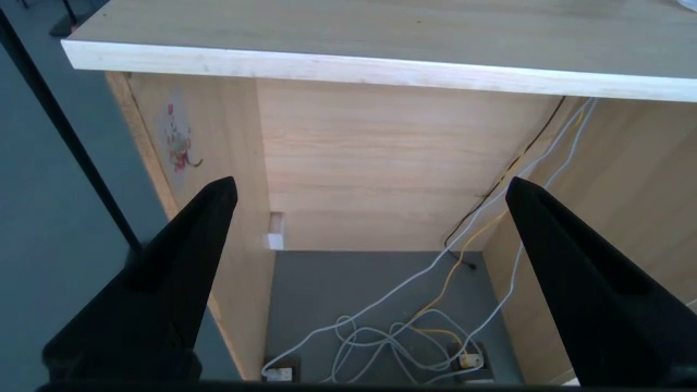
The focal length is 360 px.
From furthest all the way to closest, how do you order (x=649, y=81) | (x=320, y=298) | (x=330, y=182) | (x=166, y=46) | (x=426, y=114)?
(x=320, y=298) > (x=330, y=182) > (x=426, y=114) > (x=649, y=81) > (x=166, y=46)

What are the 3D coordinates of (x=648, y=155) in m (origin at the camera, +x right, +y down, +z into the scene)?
(0.565, -0.089, 0.699)

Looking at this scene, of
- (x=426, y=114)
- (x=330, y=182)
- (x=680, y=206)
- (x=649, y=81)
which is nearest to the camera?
(x=649, y=81)

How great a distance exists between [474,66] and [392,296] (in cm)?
103.4

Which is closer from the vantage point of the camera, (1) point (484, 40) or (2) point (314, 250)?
(1) point (484, 40)

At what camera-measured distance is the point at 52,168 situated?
3.977 ft

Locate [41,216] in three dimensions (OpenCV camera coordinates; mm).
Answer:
(-943, 43, 1101)

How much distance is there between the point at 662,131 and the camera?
674 millimetres

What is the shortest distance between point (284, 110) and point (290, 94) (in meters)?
0.044

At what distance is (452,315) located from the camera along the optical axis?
1.150m

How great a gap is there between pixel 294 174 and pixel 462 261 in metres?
0.672

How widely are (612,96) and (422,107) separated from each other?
63.2 centimetres

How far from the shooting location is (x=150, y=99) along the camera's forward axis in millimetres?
277

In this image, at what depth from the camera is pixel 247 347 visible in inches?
30.46

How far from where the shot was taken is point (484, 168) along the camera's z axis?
1000 mm

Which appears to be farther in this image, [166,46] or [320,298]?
[320,298]

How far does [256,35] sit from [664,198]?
2.552ft

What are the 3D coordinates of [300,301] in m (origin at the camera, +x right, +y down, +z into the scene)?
(-0.160, 0.308, 1.132)

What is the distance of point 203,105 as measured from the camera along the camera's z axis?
413mm

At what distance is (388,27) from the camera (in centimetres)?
25.2

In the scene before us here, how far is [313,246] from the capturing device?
1214mm

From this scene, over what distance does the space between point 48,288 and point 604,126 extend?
1.501 m

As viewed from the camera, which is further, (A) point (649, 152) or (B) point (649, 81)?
(A) point (649, 152)
